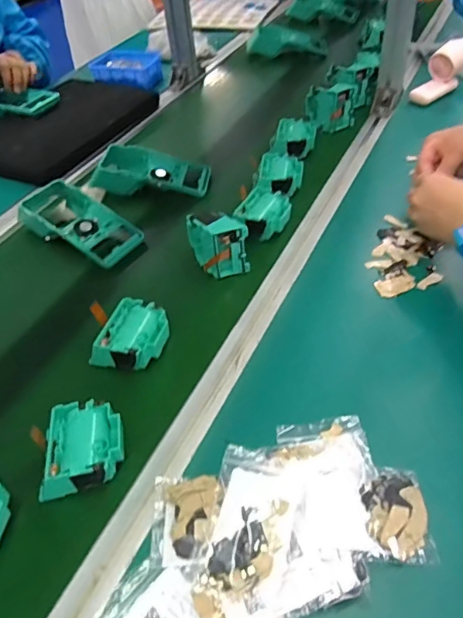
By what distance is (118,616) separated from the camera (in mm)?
365

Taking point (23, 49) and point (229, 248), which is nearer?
point (229, 248)

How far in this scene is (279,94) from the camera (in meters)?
1.139

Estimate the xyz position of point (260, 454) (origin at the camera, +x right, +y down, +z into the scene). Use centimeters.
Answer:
(2.6, 13.0, 43.5)

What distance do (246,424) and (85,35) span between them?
6.341ft

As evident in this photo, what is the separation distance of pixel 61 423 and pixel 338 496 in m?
0.254

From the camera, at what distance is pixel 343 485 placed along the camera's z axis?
1.355 feet

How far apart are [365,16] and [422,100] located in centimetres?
45.6

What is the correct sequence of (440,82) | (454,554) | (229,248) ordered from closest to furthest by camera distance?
1. (454,554)
2. (229,248)
3. (440,82)

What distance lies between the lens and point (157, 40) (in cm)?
117.7

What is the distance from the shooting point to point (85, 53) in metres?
1.965

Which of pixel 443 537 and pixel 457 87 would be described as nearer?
pixel 443 537

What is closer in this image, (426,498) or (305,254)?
(426,498)

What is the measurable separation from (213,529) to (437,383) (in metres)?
0.272

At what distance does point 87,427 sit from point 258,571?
194 millimetres

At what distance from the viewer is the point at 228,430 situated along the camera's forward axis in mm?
472

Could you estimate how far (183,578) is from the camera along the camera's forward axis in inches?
15.02

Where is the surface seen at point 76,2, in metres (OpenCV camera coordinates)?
(-0.570, -1.124, 1.788)

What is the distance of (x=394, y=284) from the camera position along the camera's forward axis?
0.598m

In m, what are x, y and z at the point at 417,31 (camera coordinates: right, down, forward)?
(0.491, -0.731, 1.284)

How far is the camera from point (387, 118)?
914mm

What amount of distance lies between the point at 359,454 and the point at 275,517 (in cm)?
9.7

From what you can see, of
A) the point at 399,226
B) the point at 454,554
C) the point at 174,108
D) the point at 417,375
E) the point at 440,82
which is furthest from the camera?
the point at 174,108
